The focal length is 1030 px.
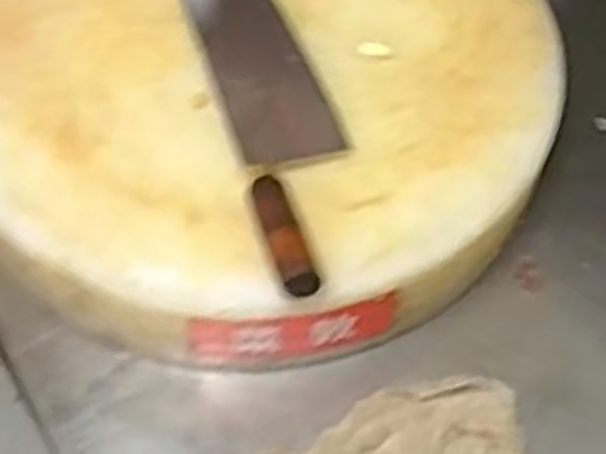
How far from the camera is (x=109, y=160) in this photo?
721mm

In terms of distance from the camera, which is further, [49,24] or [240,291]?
[49,24]

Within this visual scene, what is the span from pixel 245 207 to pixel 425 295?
0.14 metres

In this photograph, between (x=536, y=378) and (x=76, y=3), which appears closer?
(x=536, y=378)

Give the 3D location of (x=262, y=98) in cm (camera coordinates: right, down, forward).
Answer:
(-2.9, -9.2, 74.0)

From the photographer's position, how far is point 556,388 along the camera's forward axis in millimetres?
708

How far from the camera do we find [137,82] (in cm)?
76.3

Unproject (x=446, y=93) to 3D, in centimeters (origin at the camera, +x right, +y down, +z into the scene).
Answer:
(10.6, -9.9, 75.7)

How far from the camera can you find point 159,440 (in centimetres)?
68.1

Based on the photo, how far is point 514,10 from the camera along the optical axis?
0.81m

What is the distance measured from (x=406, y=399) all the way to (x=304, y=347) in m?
0.08

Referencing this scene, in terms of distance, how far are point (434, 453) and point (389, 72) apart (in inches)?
11.21

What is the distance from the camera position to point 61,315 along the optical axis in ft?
2.31

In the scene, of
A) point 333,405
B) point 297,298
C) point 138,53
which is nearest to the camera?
point 297,298

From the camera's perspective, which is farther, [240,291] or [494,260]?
[494,260]

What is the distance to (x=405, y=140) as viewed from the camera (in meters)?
0.73

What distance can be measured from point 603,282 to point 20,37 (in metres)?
0.47

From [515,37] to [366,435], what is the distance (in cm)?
32.9

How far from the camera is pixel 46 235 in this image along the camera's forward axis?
0.66m

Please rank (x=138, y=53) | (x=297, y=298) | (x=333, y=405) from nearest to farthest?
(x=297, y=298), (x=333, y=405), (x=138, y=53)

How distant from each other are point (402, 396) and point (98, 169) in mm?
261

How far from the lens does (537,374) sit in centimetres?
71.3

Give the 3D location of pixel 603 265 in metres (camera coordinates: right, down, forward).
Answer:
(0.225, 0.029, 0.771)
